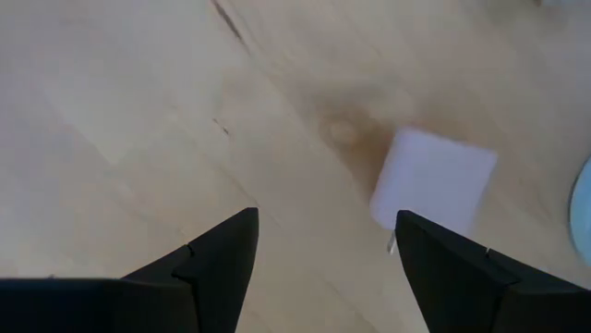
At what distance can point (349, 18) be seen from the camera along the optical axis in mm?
140

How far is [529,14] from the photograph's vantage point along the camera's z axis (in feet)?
0.443

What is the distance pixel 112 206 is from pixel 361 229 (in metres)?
0.137

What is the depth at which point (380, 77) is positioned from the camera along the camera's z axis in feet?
0.471

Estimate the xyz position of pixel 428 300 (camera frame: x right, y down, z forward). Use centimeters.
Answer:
(3.7, 3.7, 8.4)

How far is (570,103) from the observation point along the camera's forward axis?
0.461 feet

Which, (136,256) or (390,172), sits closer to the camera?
(390,172)

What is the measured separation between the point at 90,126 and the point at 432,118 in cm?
17.6

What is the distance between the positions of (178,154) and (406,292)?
0.143m

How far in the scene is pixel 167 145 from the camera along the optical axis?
0.156 metres

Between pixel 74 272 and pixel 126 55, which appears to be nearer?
pixel 126 55

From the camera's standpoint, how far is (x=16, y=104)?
15.8cm

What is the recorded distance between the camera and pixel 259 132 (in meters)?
0.152

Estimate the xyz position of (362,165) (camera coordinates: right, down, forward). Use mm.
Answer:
(32, -2, 152)

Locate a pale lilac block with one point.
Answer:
(433, 180)

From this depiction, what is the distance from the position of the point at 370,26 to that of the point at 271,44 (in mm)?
48

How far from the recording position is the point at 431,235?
0.270 feet
